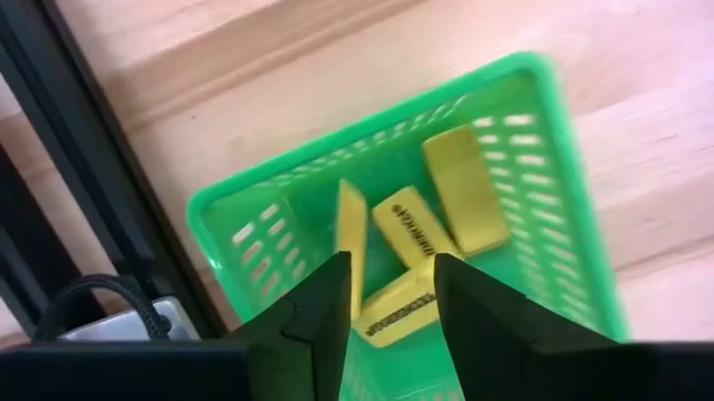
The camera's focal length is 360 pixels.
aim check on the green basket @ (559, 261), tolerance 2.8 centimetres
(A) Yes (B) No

B

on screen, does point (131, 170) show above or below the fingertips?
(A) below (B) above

B

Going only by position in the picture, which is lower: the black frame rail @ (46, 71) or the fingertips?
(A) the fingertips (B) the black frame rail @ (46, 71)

A

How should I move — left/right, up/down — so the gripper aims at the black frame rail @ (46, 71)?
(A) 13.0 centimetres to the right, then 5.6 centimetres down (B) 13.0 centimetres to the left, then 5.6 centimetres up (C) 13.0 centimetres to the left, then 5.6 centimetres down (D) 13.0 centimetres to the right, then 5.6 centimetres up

B

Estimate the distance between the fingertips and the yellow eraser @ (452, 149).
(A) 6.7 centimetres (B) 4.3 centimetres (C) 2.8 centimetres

A

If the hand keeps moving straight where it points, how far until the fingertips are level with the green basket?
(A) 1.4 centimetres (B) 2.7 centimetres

B

